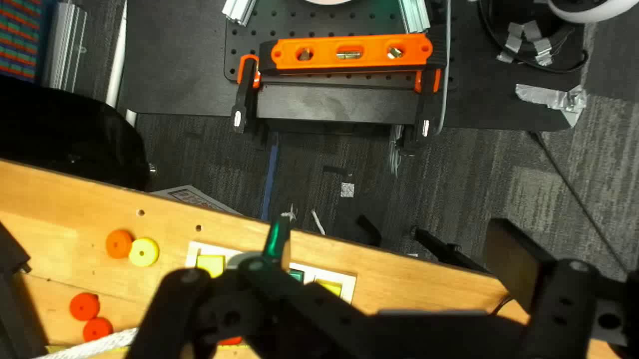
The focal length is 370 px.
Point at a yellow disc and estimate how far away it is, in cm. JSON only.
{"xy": [145, 251], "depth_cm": 48.3}
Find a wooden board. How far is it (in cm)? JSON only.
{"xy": [63, 211], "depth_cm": 49.9}
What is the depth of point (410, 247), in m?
1.34
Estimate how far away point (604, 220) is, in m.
1.28
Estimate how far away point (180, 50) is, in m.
0.51
